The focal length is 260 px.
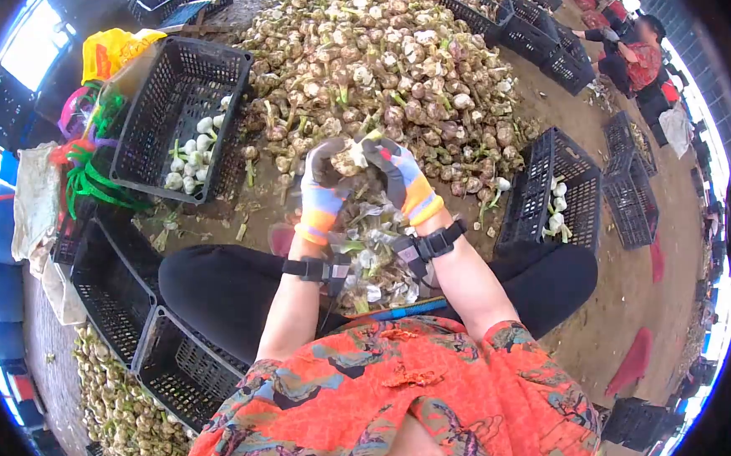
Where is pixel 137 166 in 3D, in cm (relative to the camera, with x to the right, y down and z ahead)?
(-69.3, -18.4, 53.4)

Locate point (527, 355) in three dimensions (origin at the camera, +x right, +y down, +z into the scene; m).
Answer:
(0.179, 0.141, 0.215)

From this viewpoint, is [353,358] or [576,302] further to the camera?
[576,302]

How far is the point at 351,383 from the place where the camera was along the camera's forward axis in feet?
0.717

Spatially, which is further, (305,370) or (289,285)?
(289,285)

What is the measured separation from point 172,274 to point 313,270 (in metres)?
0.228

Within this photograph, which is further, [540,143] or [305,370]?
[540,143]

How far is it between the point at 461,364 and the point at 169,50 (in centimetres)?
96.0

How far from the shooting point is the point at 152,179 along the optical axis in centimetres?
58.6

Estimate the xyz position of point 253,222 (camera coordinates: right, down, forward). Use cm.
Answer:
(-33.6, -1.7, 72.5)

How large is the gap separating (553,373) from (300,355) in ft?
0.902

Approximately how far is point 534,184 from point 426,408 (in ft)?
2.563

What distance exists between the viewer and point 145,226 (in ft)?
2.190

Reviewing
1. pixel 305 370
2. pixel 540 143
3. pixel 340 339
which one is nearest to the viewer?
pixel 305 370

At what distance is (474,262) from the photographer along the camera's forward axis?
337 mm

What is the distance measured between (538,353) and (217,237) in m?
0.826

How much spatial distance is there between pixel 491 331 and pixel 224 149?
872 millimetres

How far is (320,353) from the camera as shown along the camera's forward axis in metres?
0.264

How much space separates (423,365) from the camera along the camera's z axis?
236 mm

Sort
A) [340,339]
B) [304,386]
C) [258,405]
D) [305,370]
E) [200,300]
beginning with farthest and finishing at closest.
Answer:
[200,300] → [340,339] → [305,370] → [304,386] → [258,405]

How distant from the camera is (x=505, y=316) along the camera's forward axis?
0.314 meters

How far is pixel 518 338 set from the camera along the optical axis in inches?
9.75

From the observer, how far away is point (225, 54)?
21.30 inches
